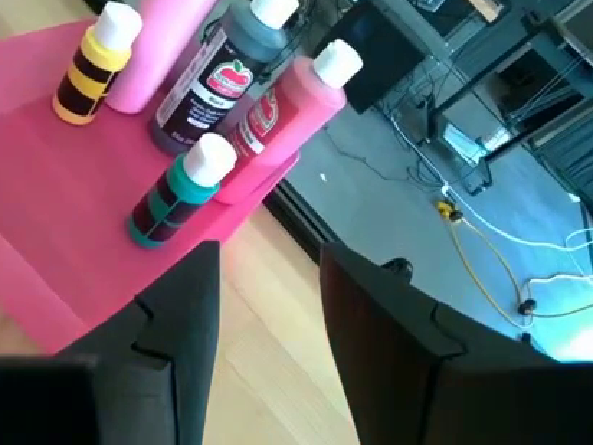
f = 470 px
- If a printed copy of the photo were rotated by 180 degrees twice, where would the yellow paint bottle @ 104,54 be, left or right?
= left
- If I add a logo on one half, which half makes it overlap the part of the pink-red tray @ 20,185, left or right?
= left
